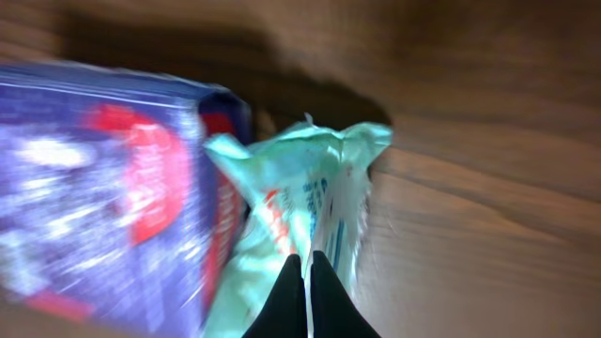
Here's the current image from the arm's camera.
I need the actual distance from the spot at pixel (339, 53) to the spot at pixel (168, 55), not the on-screen one. Use centimetres. Reply in plain English. -> Close to 9.6 cm.
Give the 3D distance separating the spot at pixel (563, 89) and the spot at pixel (178, 175). Use centimetres. Reply in plain English. -> My estimate is 17.2 cm.
Let me know the depth of the spot at pixel (563, 89). Use centimetres. Reply in plain English. -> It's roughly 13.5 cm from the lens.
Estimate the distance between the camera and the spot at pixel (339, 53). Use centimetres. Reply in plain English. -> I'd estimate 15.2 cm.
Please tell me the depth of the spot at pixel (178, 175) as seen from the camera. Use centimetres. Reply in plain English. -> About 12.3 cm from the camera.
How far is the spot at pixel (168, 55) from where the picture was taken? Use centimetres. Reply in plain English. -> Roughly 17.2 cm.
